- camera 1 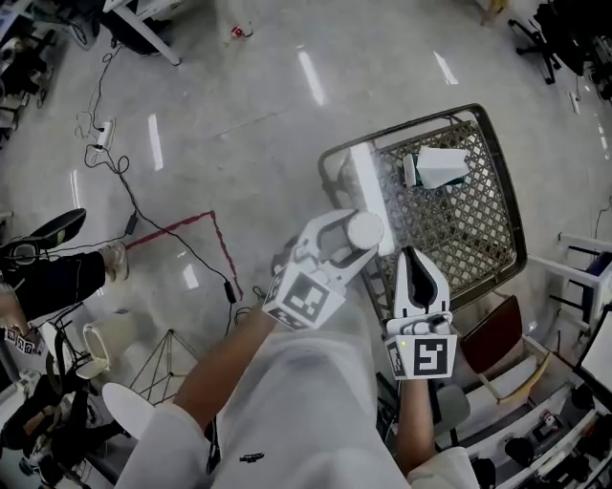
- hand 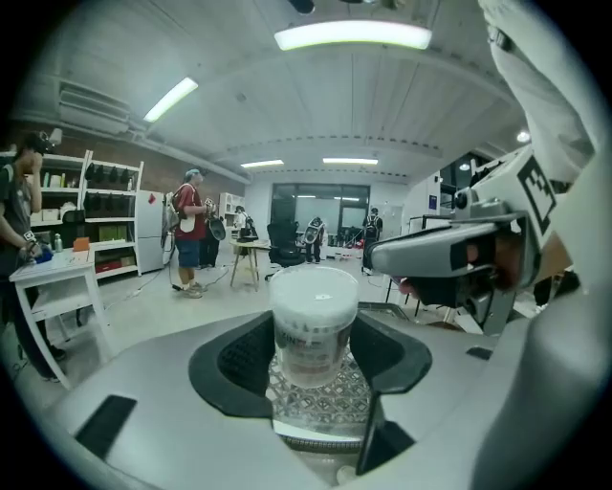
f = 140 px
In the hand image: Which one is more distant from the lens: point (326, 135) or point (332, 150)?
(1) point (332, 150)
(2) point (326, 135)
(1)
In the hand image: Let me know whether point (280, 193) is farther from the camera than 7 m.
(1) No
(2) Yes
(1)
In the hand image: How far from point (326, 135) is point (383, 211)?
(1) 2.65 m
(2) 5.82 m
(1)
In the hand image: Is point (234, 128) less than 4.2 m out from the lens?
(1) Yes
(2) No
(1)
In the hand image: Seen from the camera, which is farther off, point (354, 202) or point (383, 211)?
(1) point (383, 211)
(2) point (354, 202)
(2)
